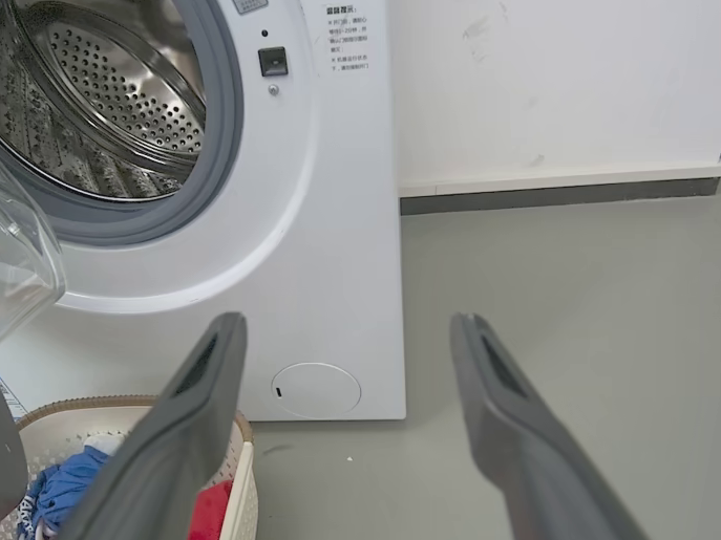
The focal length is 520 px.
Seen from the camera, pixel column 362, row 52 lies at a depth of 16.3 in.
Seen from the camera, pixel column 314, row 402 lies at a depth of 26.1 in.
Seen from the camera, pixel column 585, row 70 lies at a depth of 39.1 in.
Seen from the camera, pixel column 252, row 29 lies at a depth of 16.7 in.
Seen from the camera, pixel column 270, row 225 lies at a depth of 20.7 in.
